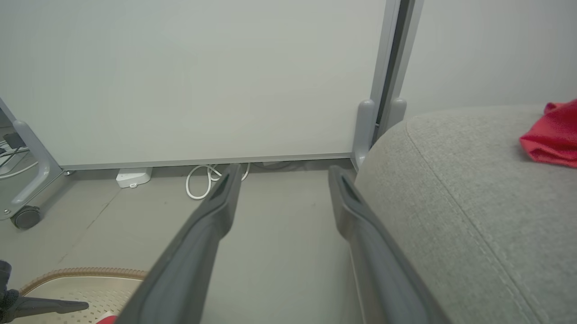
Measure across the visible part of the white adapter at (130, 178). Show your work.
Actual span ≈ 10.2 cm
Edges: (116, 179), (150, 177)
Apparent span = √((150 − 116)² + (179 − 177)²) = 34 px
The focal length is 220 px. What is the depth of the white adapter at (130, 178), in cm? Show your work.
Distance = focal length × actual span / apparent span = 220 × 10.2 / 34 = 66.0 cm
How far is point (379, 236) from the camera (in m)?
0.068
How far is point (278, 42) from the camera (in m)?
0.472
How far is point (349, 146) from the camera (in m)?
0.641
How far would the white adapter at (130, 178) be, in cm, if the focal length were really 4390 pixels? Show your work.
Distance = focal length × actual span / apparent span = 4390 × 10.2 / 34 = 1317.0 cm
